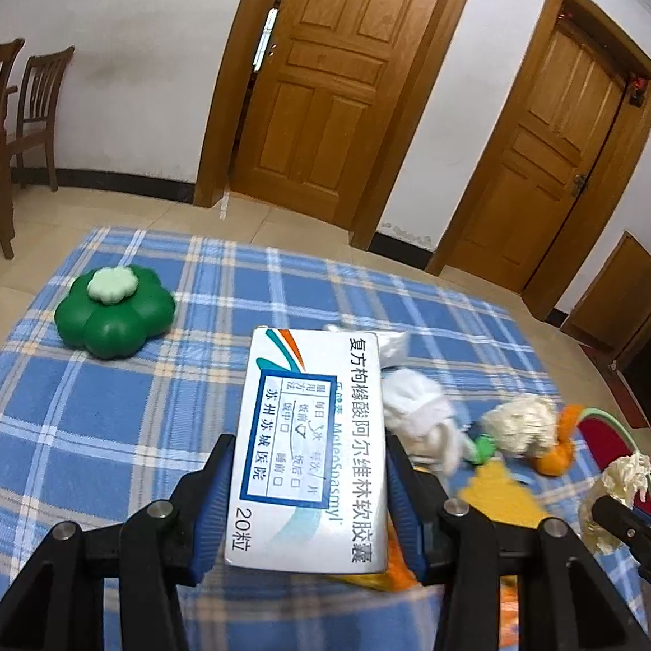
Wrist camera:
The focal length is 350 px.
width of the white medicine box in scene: 4.7 cm
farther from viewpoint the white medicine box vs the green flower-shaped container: the green flower-shaped container
